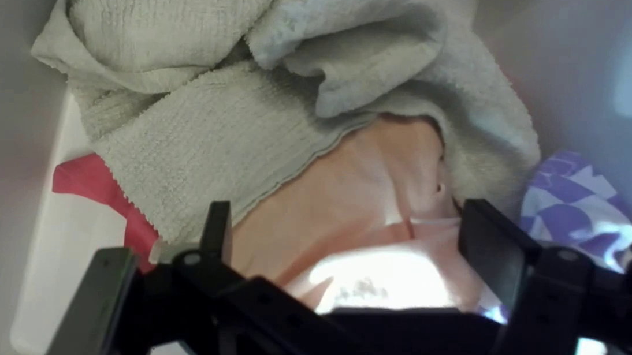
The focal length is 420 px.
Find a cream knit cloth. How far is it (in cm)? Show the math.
Pixel: (212, 118)
Edges: (80, 109), (500, 71)
Size in pixels = sqrt((500 - 80)^2 + (109 - 71)^2) = 422 px
Physical size: about 24.2 cm
Distance from the camera = focal length * physical size / size in pixels = 420 * 24.2 / 422 = 24.1 cm
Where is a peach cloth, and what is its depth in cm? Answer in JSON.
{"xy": [368, 199], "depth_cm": 20.7}
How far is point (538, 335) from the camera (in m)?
0.08
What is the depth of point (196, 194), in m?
0.22
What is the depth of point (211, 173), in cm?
22.8
